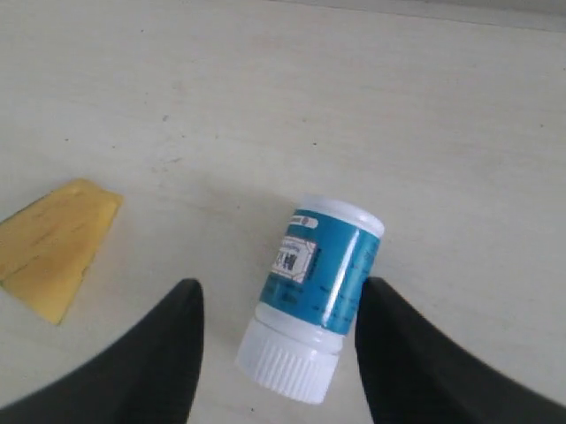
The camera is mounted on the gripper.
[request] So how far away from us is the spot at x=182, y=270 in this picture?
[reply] 21.1 cm.
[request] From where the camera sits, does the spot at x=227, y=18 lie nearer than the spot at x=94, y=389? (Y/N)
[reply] N.
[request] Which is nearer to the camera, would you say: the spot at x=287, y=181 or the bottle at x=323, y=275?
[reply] The bottle at x=323, y=275.
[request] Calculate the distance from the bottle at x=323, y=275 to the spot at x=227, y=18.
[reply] 17.1 cm.
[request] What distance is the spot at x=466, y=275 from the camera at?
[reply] 17.3 cm.
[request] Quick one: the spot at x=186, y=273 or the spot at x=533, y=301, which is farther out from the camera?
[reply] The spot at x=186, y=273.
